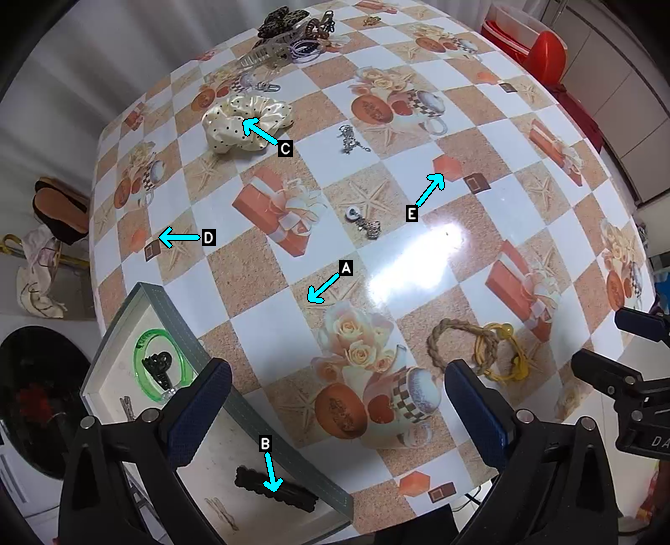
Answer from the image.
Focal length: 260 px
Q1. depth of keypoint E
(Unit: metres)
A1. 0.217 meters.

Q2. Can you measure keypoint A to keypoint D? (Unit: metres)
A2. 0.188 meters.

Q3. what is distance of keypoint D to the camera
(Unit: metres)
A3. 0.239 meters.

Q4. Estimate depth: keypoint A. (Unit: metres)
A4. 0.215 meters.

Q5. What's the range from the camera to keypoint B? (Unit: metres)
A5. 0.186 meters.

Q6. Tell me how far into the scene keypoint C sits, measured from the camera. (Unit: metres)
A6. 0.198 meters.

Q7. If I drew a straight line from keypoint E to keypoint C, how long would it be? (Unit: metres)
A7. 0.193 meters.

